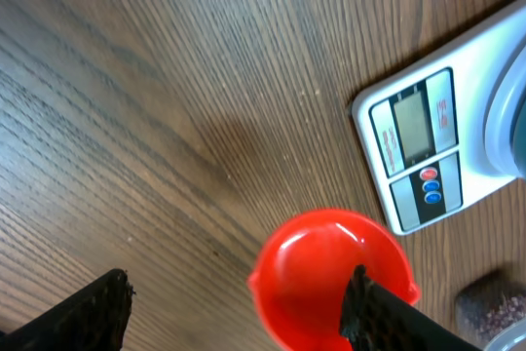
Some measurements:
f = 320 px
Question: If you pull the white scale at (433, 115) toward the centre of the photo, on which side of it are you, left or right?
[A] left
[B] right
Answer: A

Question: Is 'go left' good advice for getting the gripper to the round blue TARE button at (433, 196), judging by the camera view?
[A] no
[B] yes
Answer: A

